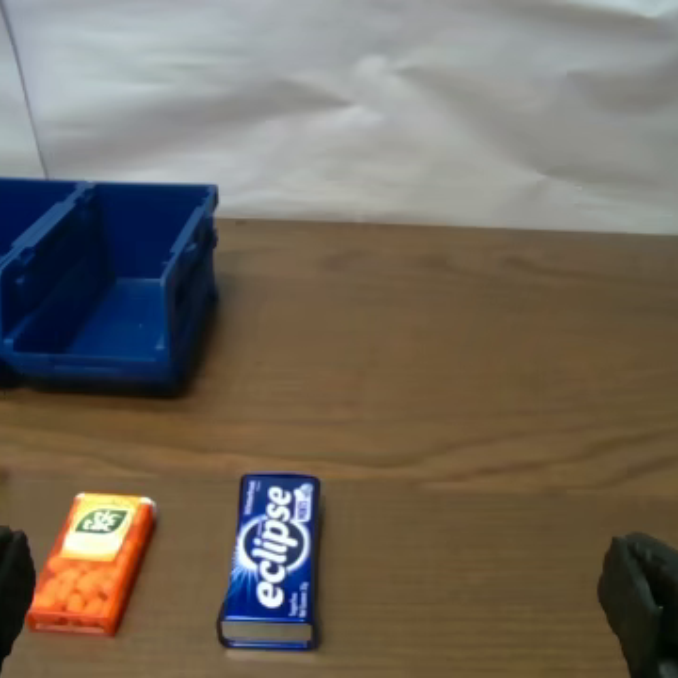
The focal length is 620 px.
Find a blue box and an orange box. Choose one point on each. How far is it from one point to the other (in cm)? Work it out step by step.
Blue box: at (270, 609), depth: about 24.3 cm
Orange box: at (93, 564), depth: about 26.5 cm
Gap across the image: about 7.9 cm
Depth gap = 26.5 - 24.3 = 2.2 cm
Distance = sqrt(gap across the image^2 + depth gap^2) = sqrt(7.9^2 + 2.2^2) = 8.2 cm
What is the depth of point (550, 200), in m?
0.584
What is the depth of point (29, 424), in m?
0.358
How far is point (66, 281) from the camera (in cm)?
41.5
